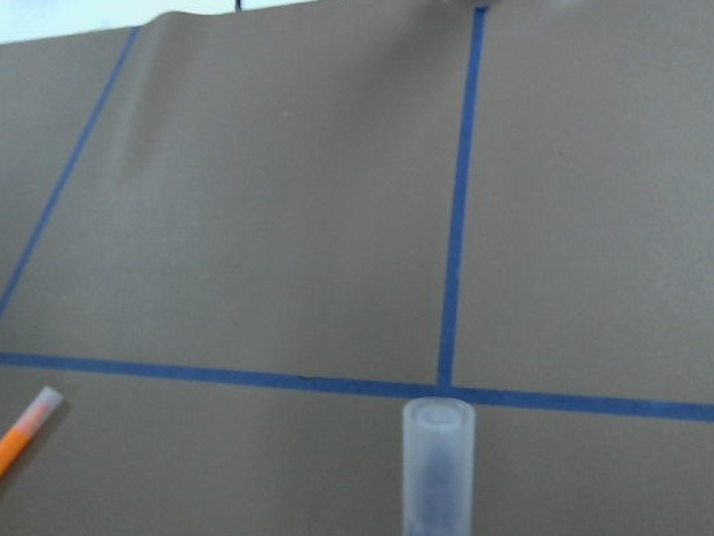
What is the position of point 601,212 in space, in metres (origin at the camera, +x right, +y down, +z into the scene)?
(0.170, -0.038, 0.422)

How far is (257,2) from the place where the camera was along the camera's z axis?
841 millimetres

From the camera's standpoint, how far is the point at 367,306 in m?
0.444

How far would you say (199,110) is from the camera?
2.004 feet

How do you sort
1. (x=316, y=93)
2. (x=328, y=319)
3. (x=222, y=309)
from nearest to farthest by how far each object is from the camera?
(x=328, y=319), (x=222, y=309), (x=316, y=93)

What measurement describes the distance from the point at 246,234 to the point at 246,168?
0.072 meters

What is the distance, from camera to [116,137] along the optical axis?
630 mm

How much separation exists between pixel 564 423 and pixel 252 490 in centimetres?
19.9

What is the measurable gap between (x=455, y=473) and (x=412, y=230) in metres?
0.311

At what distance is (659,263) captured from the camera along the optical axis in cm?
39.2

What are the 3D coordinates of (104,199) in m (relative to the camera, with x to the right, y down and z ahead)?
(-0.237, -0.065, 0.590)

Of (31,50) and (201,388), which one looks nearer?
(201,388)

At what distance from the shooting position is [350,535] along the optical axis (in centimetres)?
37.1

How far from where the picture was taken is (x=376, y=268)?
0.458m

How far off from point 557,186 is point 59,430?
0.411 meters

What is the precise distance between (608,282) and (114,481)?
0.361m

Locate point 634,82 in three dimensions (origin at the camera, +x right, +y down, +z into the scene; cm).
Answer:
(21.5, -14.3, 46.7)

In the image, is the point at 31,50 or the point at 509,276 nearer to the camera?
the point at 509,276

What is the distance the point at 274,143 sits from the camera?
556 millimetres

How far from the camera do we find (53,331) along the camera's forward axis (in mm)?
527

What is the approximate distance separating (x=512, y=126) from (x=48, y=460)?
429mm

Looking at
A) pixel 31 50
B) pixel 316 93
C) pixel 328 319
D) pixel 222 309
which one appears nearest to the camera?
pixel 328 319

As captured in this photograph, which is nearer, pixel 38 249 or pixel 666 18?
pixel 666 18
